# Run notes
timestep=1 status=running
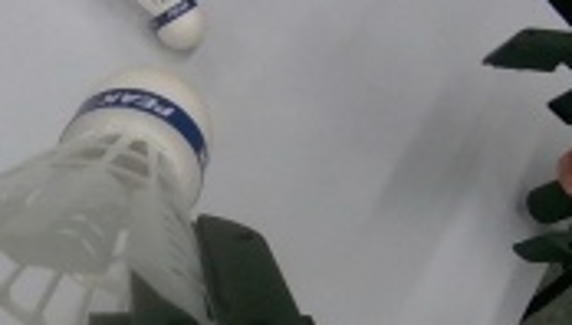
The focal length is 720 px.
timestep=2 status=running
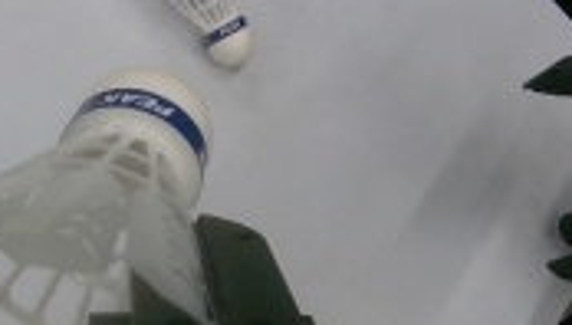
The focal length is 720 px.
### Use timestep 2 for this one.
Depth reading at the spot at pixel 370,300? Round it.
It's roughly 41 centimetres from the lens.

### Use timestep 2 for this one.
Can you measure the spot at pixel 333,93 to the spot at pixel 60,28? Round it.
17 centimetres or so.

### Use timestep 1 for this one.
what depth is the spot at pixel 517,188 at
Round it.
Somewhere near 49 centimetres.

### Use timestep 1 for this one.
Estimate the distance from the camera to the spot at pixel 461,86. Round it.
I'd say 50 centimetres.

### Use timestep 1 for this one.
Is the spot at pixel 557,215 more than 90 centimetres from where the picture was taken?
no

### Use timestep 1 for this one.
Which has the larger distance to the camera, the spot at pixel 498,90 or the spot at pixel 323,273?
Farther: the spot at pixel 498,90

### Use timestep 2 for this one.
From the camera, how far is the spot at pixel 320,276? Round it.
The spot at pixel 320,276 sits about 40 centimetres away.

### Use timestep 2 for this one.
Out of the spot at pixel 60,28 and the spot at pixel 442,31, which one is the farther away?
The spot at pixel 442,31 is the farther one.

